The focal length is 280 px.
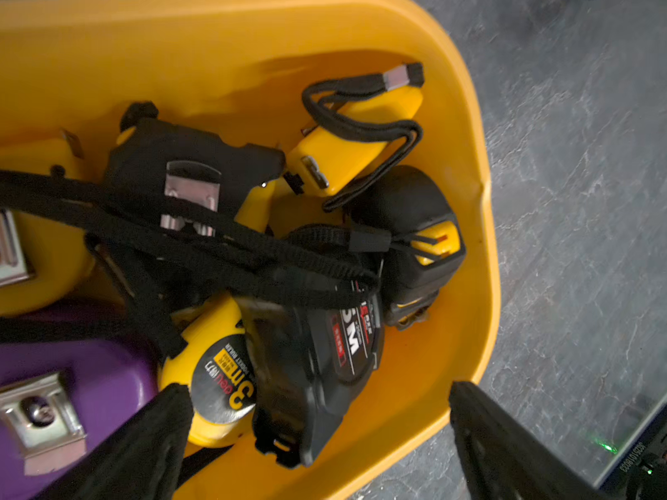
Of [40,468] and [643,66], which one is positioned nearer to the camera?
[40,468]

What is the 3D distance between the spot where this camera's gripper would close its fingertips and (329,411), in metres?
0.013

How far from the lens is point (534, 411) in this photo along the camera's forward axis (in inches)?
10.87

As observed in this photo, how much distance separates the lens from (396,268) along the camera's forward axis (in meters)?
0.125

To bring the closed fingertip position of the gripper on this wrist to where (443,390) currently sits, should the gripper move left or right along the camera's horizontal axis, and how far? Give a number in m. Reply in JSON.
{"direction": "right", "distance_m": 0.059}

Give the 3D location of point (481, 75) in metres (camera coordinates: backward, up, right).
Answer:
(-0.202, 0.115, 0.103)

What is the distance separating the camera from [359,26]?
98 mm

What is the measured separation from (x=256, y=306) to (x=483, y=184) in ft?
0.357

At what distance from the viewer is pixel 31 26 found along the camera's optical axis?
0.061 m

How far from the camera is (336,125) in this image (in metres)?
0.101

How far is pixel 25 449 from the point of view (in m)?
0.093

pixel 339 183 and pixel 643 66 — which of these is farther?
pixel 643 66

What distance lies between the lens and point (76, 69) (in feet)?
0.252

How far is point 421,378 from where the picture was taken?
146mm

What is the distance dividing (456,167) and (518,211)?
0.139 m

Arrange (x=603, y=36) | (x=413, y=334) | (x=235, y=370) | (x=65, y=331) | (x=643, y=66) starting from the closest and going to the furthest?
1. (x=65, y=331)
2. (x=235, y=370)
3. (x=413, y=334)
4. (x=603, y=36)
5. (x=643, y=66)

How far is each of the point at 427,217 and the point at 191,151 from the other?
0.098 metres

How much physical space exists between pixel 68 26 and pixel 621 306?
0.465 meters

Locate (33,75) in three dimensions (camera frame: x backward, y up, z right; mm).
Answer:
(-73, 47, -87)

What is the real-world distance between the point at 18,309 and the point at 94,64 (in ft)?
0.271

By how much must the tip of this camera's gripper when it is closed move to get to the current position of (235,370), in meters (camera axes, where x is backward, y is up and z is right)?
(-0.024, -0.001, -0.036)

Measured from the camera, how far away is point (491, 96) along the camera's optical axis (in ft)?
0.684

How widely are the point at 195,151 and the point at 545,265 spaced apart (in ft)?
0.942

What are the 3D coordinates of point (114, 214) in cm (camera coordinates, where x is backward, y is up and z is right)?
(-9.3, 1.2, -7.7)

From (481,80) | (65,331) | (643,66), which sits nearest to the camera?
(65,331)

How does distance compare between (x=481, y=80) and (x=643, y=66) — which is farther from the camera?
(x=643, y=66)

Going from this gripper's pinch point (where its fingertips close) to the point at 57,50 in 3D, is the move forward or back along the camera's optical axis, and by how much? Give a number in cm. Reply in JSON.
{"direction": "back", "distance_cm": 2.7}
